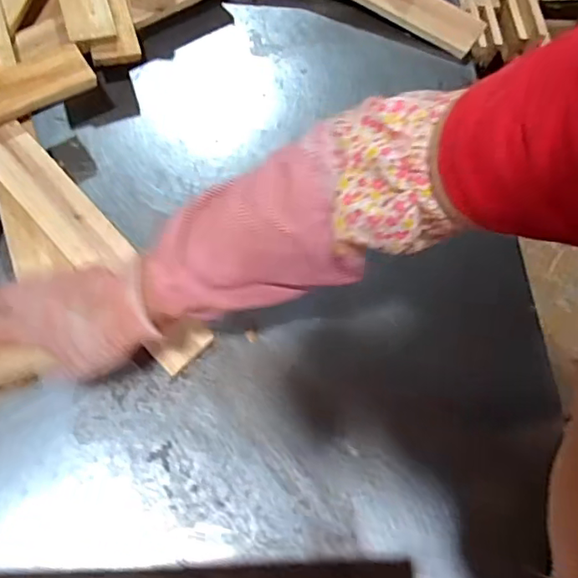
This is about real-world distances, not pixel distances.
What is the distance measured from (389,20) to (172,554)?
706 millimetres

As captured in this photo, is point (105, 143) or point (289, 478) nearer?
point (289, 478)

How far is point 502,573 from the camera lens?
555 mm

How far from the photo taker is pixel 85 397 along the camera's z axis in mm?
536

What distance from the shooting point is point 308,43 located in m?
0.753

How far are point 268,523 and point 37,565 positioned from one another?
0.211m

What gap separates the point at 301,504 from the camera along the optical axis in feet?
1.768

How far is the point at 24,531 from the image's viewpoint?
1.619 feet

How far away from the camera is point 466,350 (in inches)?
23.63

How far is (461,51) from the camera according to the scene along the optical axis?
75.9 centimetres

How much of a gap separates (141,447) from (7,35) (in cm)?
50.0

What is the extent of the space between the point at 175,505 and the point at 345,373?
0.210 metres

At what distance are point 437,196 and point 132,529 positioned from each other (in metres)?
0.398

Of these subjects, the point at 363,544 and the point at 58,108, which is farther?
the point at 58,108

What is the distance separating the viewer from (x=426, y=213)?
0.335 m

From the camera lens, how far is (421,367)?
597 millimetres

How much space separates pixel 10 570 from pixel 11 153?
40.6cm

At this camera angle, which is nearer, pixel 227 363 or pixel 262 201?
pixel 262 201

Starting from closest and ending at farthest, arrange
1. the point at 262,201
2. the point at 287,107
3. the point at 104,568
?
the point at 262,201, the point at 104,568, the point at 287,107

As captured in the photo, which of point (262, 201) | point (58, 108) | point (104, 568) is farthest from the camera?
point (58, 108)

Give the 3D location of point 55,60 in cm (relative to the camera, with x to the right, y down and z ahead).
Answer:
(-26.6, -26.1, 57.4)

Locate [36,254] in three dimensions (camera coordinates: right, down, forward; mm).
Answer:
(-266, -36, 544)

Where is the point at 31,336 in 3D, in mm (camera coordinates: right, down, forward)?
(-217, 40, 440)
